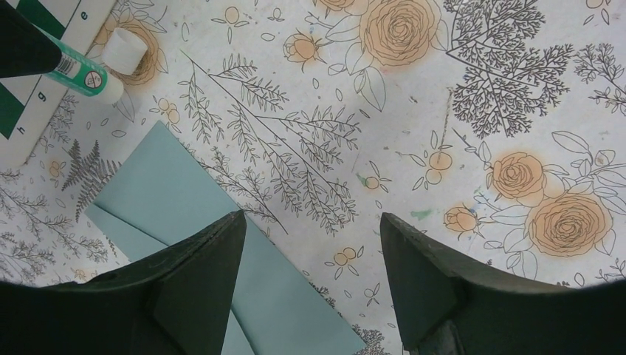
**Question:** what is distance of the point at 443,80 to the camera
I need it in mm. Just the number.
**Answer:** 174

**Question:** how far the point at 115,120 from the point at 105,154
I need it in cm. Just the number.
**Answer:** 3.0

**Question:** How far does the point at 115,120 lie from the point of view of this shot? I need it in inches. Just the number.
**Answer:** 8.9

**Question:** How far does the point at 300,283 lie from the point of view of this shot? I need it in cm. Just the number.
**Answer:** 23.0

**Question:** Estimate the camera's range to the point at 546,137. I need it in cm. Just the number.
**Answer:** 17.0

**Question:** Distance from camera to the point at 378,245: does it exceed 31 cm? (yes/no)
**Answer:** No.

